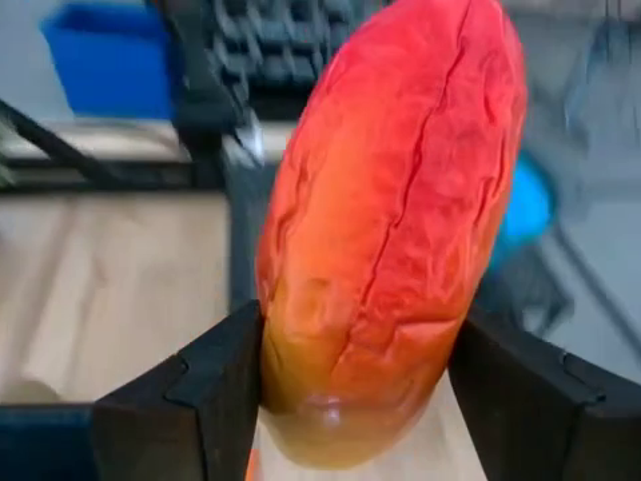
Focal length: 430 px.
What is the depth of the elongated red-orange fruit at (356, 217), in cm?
8.8
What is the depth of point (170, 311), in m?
0.500
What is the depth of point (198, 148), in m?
0.603
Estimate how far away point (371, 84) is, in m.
0.085
